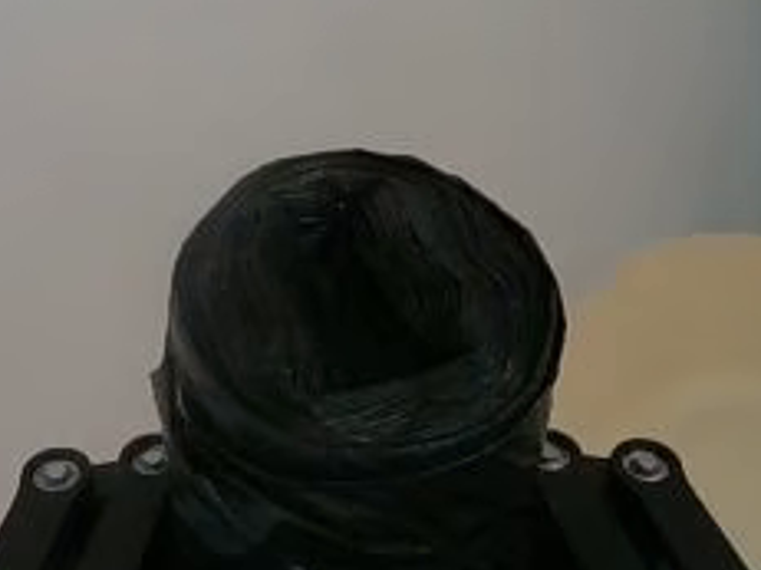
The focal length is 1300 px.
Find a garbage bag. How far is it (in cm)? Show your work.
Location: (360, 311)
Endpoints: (161, 361), (545, 423)
Span in pixels = √((545 − 161)² + (423 − 361)²) = 389 px
Actual span ≈ 4.2 cm
Depth = focal length × actual span ÷ span in pixels = 1300 × 4.2 ÷ 389 = 14.0 cm
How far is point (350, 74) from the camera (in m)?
0.521
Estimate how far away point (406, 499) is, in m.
0.131
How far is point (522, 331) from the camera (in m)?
0.141
